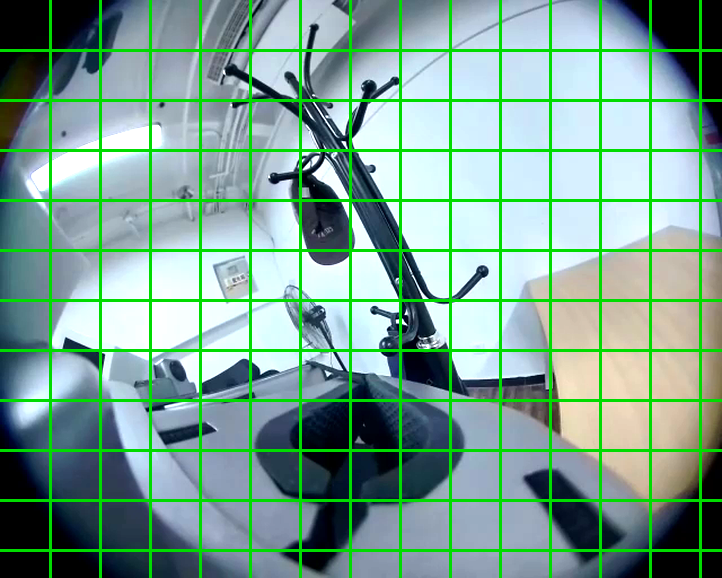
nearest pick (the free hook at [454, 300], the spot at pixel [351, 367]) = free hook at [454, 300]
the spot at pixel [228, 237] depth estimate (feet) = 6.8
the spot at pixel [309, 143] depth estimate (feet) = 4.4
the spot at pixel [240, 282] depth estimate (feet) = 6.9
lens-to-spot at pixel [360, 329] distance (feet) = 6.2
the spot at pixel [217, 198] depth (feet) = 5.9
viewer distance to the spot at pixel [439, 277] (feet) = 3.6
